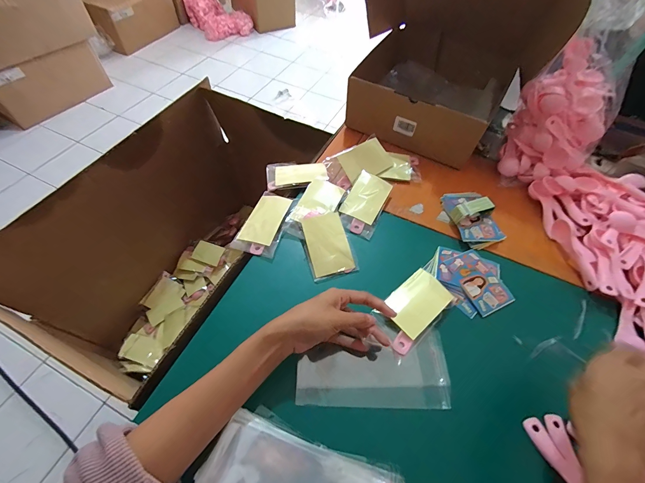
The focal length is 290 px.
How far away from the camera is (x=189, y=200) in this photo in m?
0.84

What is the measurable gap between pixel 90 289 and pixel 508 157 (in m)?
0.92

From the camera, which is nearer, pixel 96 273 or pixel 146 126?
pixel 146 126

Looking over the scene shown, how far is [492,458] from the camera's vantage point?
335mm

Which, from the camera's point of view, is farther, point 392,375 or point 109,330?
point 109,330

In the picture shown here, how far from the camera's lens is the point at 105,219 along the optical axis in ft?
2.08

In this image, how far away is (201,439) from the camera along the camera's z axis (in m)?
0.27

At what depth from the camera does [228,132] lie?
32.71 inches

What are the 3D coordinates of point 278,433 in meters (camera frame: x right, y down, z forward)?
(-0.046, 0.201, 0.303)

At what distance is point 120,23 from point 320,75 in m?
1.41

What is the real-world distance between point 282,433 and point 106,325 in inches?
25.31

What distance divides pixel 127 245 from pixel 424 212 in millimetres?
701

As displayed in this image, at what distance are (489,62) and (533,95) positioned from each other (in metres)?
0.16

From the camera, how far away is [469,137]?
0.51 m

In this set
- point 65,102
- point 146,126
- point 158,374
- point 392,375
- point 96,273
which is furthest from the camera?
point 65,102

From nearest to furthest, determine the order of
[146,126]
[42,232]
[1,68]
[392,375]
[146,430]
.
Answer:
1. [146,430]
2. [392,375]
3. [42,232]
4. [146,126]
5. [1,68]

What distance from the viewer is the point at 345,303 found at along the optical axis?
13.75 inches

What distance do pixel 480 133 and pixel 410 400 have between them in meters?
0.44

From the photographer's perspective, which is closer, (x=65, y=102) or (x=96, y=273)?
(x=96, y=273)

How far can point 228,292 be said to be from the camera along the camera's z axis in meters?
0.40

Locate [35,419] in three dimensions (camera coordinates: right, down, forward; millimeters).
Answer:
(-970, 604, 980)

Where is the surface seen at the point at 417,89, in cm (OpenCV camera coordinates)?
(22.4, -36.0, 68.3)

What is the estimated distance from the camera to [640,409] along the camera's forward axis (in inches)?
9.40
